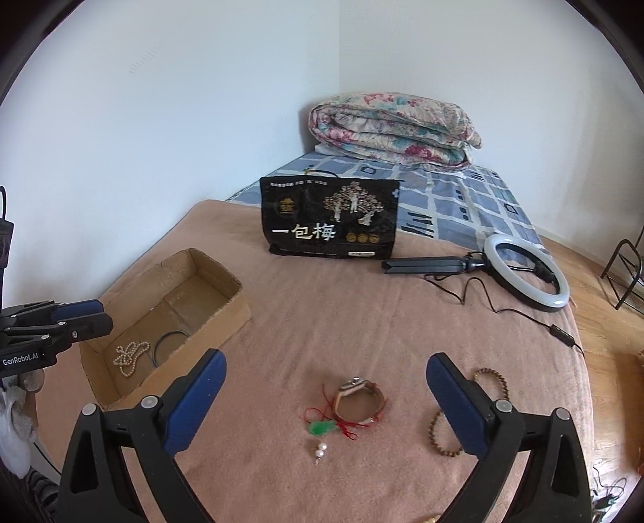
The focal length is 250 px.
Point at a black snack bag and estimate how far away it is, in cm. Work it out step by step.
Position in the image: (330, 219)
Edge pixels: (261, 212), (397, 220)
Apparent size = √((397 − 261)² + (220 − 212)²) = 136 px
Physical size ≈ 23.4 cm
Distance = focal length × physical size ÷ apparent size = 250 × 23.4 ÷ 136 = 43.0 cm
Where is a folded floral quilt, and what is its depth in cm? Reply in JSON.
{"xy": [393, 129], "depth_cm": 86.1}
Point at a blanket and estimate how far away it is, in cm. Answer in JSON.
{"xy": [322, 306], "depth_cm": 36.9}
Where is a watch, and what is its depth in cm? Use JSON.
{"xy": [360, 396], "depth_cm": 26.5}
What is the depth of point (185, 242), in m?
0.50
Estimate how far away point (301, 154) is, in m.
1.05
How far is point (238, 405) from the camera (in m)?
0.25
